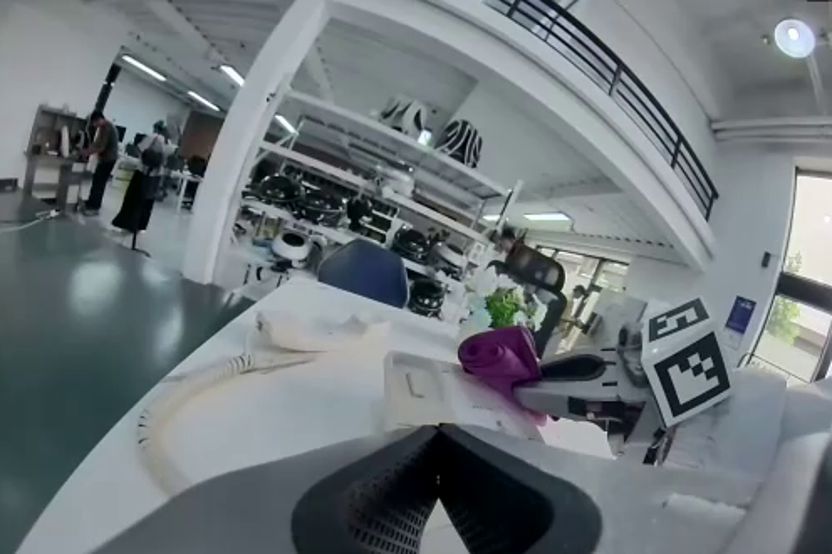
* **the purple cloth at pixel 502,358 width estimate:** 68 millimetres
* **the purple cloth at pixel 502,358 camera range:** 238 millimetres
